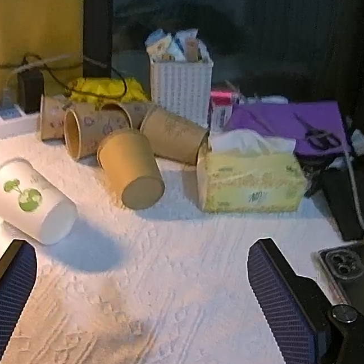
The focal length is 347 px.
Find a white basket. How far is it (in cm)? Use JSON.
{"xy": [181, 84], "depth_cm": 55.0}
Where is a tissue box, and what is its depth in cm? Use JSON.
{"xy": [250, 176], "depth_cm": 37.5}
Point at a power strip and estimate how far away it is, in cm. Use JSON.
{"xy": [0, 120], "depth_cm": 54.2}
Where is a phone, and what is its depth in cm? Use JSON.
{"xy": [354, 269], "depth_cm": 28.8}
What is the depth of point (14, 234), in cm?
35.1
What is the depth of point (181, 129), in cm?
46.5
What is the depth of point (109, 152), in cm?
41.3
